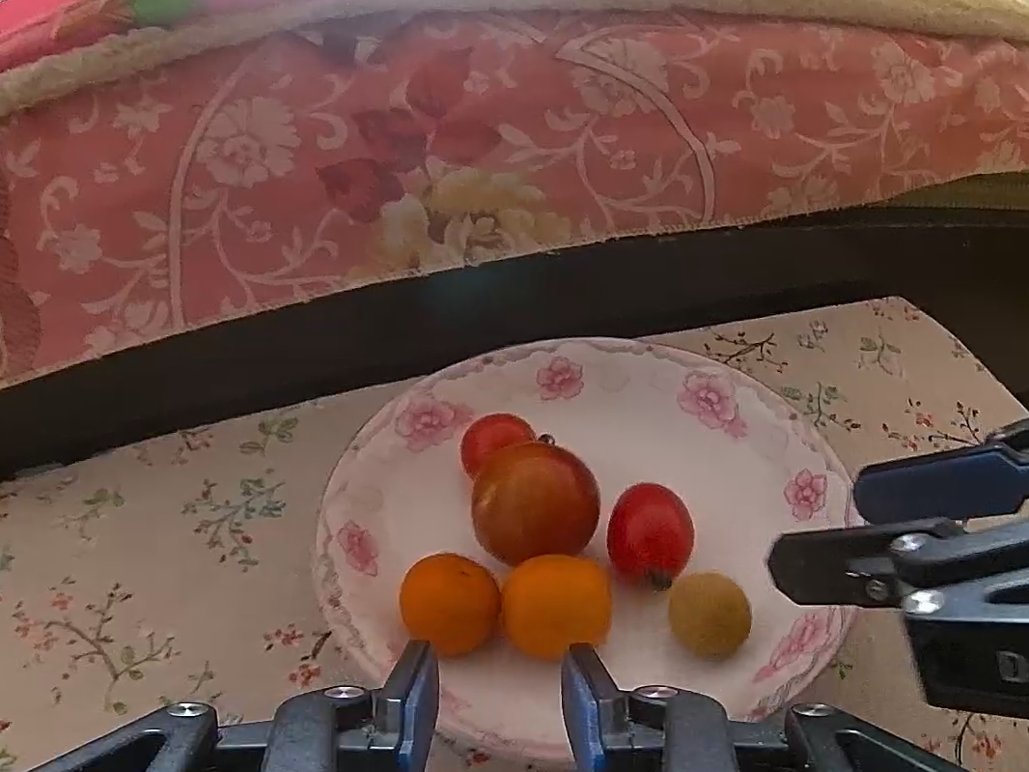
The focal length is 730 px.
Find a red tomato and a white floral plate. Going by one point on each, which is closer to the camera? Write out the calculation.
Red tomato: pixel (651, 535), depth ≈ 22.7 cm
White floral plate: pixel (640, 410), depth ≈ 29.0 cm
Depths: 22.7 < 29.0
Closer to the camera: red tomato
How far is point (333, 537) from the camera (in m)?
0.233
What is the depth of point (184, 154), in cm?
26.2
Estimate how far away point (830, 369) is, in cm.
32.4
